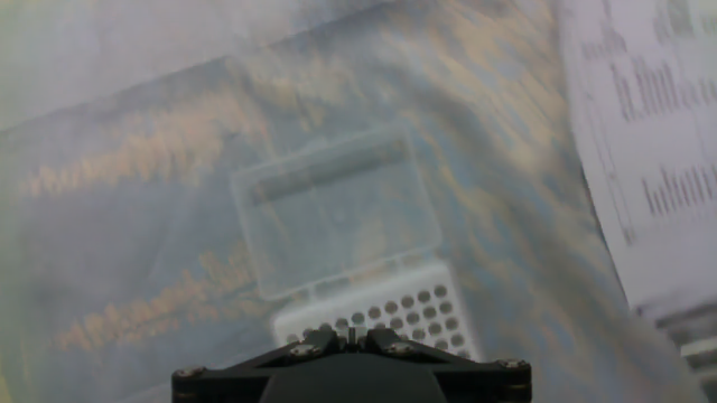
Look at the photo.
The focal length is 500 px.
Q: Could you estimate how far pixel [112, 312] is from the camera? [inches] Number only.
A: 14.4
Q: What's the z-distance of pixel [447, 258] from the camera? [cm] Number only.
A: 36.1
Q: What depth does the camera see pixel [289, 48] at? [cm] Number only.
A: 36.7
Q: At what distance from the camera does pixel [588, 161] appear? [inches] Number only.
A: 14.2
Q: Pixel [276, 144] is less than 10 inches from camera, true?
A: No.
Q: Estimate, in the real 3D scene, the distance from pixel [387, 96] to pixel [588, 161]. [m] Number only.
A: 0.150
